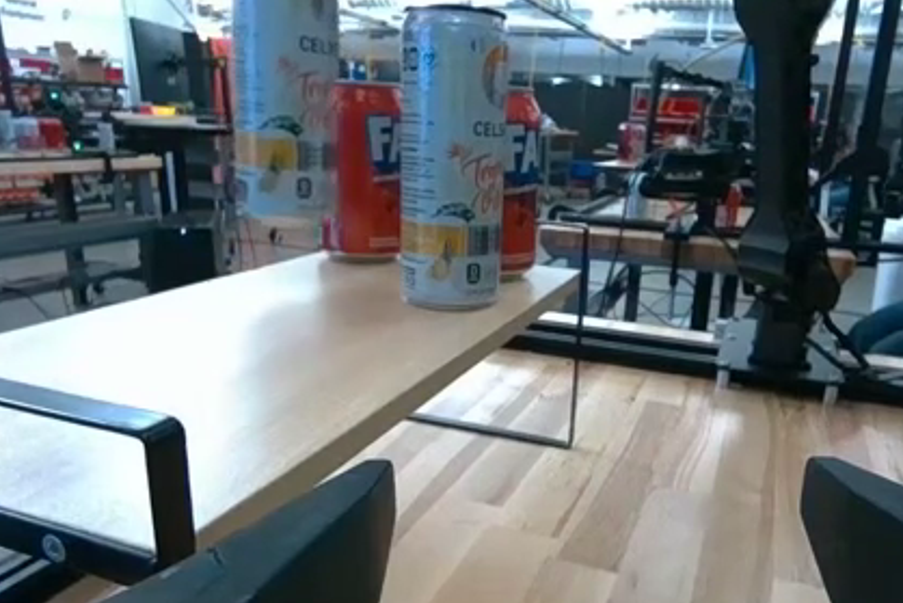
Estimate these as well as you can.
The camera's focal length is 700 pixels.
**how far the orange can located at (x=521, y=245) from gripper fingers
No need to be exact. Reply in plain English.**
0.38 m.

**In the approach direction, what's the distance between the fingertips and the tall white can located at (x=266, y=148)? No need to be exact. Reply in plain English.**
About 0.31 m.

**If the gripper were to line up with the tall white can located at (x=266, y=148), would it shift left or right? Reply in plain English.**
Pretty sure it's left.

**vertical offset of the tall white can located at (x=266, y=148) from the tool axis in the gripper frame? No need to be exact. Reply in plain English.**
Offset is 0.04 m up.

